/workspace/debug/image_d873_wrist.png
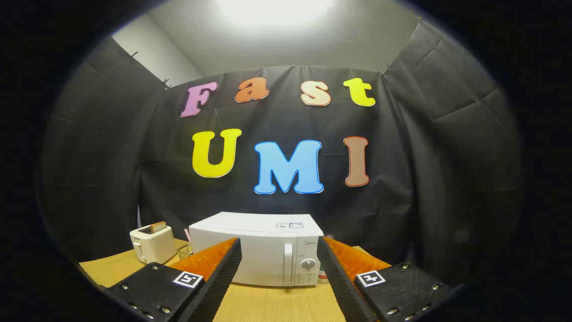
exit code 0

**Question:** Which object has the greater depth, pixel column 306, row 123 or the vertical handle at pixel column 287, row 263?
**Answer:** Pixel column 306, row 123 is the farther one.

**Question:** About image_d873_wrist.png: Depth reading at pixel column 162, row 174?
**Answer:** Maybe 79.6 centimetres.

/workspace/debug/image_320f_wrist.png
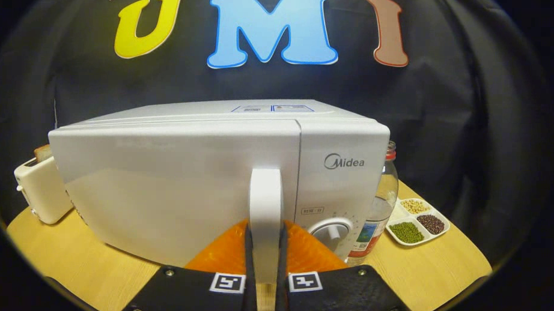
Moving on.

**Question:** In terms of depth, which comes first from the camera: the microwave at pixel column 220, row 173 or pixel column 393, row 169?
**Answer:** The microwave at pixel column 220, row 173.

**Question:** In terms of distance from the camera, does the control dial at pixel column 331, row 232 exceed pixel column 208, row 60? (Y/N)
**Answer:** N

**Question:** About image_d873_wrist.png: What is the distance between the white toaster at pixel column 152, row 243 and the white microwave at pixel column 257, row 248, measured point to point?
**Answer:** It's about 40.9 centimetres.

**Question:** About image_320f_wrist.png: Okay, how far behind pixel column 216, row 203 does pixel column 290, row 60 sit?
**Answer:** It's 29.8 centimetres farther away.

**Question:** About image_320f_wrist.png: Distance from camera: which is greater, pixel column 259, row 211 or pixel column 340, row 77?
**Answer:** The farther one is pixel column 340, row 77.

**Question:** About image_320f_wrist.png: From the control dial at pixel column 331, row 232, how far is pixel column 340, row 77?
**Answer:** I get 43.7 centimetres.

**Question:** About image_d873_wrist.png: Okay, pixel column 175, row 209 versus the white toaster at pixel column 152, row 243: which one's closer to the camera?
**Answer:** The white toaster at pixel column 152, row 243 is nearer.

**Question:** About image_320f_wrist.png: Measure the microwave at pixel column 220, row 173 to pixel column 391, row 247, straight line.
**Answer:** About 30.3 centimetres apart.

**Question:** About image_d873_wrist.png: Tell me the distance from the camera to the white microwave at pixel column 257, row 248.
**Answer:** About 36.0 centimetres from the camera.

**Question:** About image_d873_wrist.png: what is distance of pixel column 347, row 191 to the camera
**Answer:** 74.6 centimetres or so.

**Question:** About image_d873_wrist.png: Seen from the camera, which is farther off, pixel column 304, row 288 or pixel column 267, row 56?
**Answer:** Pixel column 267, row 56 is the more distant one.

